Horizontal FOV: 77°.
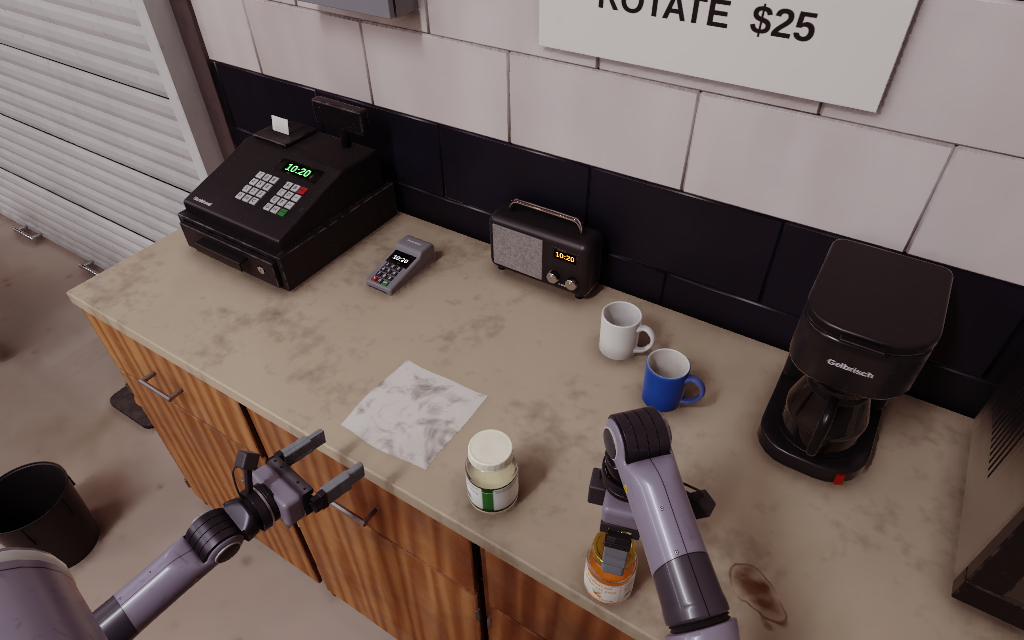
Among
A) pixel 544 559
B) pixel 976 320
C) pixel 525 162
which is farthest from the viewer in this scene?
pixel 525 162

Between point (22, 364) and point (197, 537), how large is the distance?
2345 mm

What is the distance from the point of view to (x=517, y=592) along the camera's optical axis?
1.075m

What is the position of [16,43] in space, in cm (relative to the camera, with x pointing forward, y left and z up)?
(232.2, 180.0, 100.4)

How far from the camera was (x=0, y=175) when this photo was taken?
3177mm

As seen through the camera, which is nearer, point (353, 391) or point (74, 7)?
point (353, 391)

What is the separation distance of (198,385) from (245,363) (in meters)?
0.146

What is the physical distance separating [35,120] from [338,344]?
2188 mm

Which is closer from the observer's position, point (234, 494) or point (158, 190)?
point (234, 494)

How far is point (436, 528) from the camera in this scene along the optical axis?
110.7 centimetres

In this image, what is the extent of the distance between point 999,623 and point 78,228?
3.556m

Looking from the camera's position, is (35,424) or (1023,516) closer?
(1023,516)

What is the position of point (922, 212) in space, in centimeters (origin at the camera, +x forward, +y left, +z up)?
(103.9, -66.7, 17.5)

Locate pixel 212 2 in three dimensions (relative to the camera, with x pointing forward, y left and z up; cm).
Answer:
(168.5, 78.9, 83.7)

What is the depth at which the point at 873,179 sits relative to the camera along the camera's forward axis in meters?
1.049

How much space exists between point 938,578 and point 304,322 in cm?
124.3

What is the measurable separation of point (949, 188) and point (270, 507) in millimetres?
1143

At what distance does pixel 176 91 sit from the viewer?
186.5cm

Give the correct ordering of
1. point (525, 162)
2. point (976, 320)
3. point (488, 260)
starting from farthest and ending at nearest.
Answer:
point (488, 260)
point (525, 162)
point (976, 320)

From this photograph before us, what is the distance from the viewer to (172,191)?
7.513 feet

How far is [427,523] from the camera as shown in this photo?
1116 millimetres

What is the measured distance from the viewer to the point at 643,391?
120.6 centimetres

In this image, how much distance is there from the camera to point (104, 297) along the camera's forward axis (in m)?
1.481
